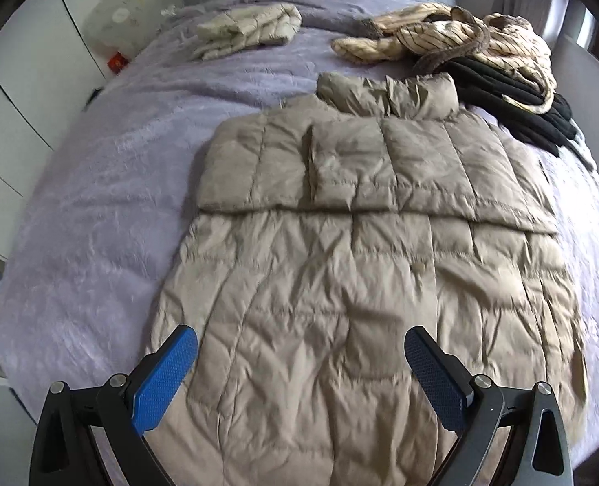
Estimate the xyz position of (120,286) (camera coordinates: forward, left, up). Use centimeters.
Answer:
(28.8, 25.7, -5.9)

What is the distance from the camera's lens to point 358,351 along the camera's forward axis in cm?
20.2

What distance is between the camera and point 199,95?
48.0 cm

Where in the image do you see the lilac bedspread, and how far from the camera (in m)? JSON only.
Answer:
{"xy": [94, 206], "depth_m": 0.367}

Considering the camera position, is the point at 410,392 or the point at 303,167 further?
the point at 303,167

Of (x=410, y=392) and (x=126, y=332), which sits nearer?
(x=410, y=392)

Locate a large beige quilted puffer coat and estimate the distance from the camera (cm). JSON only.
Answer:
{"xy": [358, 269], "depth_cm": 23.7}

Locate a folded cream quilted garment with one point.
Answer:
(249,28)

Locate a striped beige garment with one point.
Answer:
(441,30)

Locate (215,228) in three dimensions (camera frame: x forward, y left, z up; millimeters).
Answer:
(292, 102, 19)

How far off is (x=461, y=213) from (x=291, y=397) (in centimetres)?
26.0

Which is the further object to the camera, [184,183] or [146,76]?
[146,76]

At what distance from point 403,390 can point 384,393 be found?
0.018 metres

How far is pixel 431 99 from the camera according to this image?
1.000 ft

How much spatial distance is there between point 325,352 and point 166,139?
46.7 centimetres

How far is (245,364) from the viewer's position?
8.20 inches

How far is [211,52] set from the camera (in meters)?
0.580

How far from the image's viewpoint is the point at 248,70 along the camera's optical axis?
50.3 centimetres

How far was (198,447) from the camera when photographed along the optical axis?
162mm

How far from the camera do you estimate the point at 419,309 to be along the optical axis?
212mm

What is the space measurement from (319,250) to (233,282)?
9.5 centimetres
